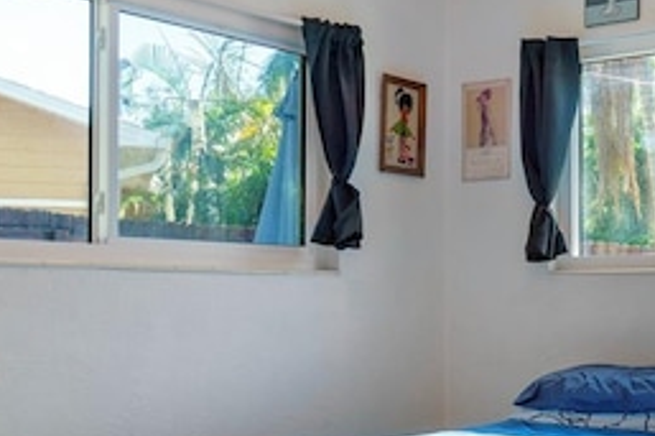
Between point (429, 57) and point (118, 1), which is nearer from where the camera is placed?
point (118, 1)

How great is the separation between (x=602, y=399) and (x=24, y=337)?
6.57 feet

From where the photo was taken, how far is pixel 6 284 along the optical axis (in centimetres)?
375

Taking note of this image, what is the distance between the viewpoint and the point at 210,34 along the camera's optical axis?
4506 mm

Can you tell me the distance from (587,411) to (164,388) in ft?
5.07

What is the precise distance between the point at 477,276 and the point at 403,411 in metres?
0.71

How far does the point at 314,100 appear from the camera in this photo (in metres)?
4.68

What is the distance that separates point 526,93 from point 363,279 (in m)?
1.09

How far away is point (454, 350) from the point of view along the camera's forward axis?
519 cm

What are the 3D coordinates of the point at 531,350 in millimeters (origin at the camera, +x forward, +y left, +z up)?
(4873, -909, -593)

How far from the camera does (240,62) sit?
4.62 meters

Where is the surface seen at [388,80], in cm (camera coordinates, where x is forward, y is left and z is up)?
(502, -28, 62)

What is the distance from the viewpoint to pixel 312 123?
189 inches

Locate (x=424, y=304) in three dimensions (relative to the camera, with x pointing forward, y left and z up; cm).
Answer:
(514, -45, -40)

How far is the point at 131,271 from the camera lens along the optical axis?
408 centimetres

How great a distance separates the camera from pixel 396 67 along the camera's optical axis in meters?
5.07

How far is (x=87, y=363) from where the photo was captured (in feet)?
12.9

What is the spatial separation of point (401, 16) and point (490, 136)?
68cm

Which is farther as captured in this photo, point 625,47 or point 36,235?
point 625,47

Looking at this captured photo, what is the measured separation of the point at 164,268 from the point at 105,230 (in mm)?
243
